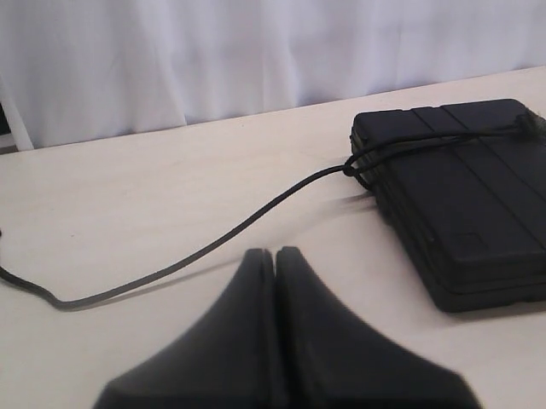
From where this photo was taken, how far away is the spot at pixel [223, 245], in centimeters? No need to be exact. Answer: about 42 cm
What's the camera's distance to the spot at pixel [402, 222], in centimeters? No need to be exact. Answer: about 39 cm
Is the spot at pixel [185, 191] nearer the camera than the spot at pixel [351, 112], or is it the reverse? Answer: the spot at pixel [185, 191]
